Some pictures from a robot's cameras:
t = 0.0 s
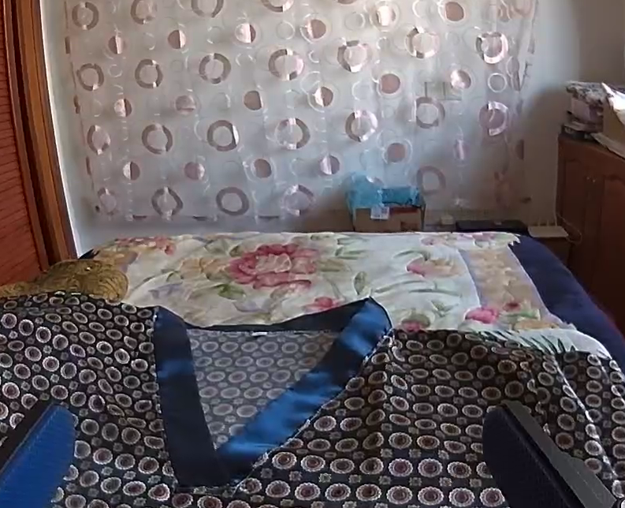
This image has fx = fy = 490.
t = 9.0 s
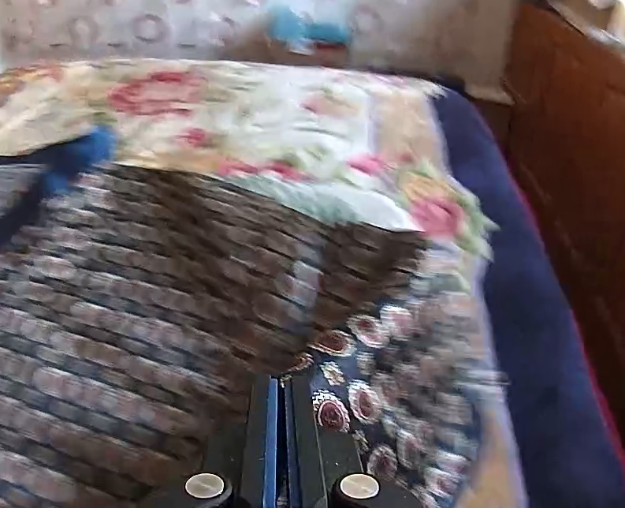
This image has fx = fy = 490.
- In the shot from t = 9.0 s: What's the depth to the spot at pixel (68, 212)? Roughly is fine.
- Roughly 29 cm.
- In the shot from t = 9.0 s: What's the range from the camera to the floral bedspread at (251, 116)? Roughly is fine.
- The camera is 105 cm from the floral bedspread at (251, 116).
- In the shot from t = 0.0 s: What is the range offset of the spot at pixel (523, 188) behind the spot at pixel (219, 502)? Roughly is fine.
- By about 176 cm.
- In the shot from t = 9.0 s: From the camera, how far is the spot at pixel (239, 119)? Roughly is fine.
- It's roughly 103 cm from the lens.
